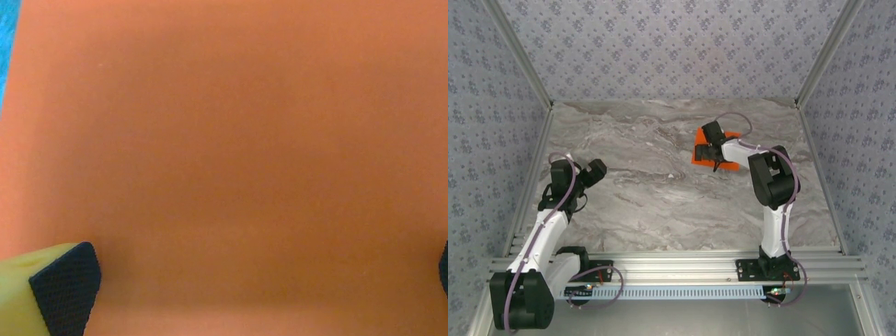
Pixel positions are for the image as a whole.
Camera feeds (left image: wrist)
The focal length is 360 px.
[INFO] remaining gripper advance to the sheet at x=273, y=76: 0.024 m
